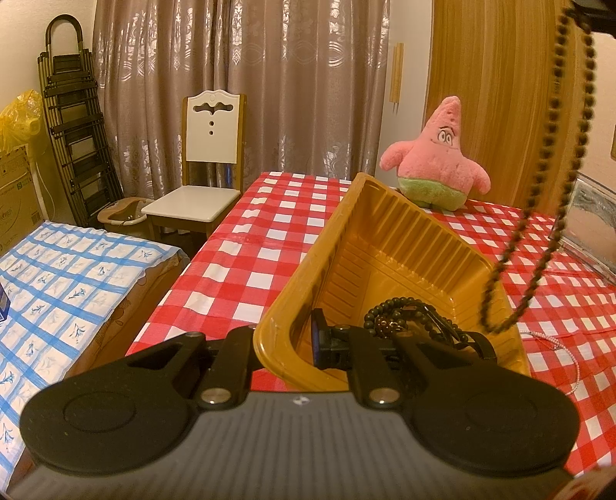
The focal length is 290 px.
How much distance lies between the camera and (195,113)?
1.347 metres

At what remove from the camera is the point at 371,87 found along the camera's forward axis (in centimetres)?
123.6

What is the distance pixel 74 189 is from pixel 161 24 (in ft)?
3.715

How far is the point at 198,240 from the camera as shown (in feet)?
4.397

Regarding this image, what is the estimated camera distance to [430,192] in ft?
1.682

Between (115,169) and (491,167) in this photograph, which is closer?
(491,167)

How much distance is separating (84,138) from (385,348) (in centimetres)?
216.3

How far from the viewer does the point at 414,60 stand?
2.036 ft

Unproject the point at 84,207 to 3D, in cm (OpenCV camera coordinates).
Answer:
(-139.6, -23.3, 146.6)

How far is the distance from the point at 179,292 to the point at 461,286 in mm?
332

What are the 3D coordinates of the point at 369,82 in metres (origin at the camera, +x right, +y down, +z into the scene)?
(0.340, -0.796, 1.232)

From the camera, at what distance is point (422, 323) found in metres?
0.226

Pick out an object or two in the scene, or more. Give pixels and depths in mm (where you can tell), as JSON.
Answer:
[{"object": "tilted yellow tray", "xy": [389, 246], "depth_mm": 322}, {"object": "brown bead strand", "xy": [531, 201]}]

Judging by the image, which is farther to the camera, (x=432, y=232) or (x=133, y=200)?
(x=133, y=200)

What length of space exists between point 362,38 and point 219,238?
1303 millimetres

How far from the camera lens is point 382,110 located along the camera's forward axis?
122.1 centimetres

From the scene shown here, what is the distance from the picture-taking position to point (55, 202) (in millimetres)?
1263

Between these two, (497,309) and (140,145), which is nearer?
(497,309)
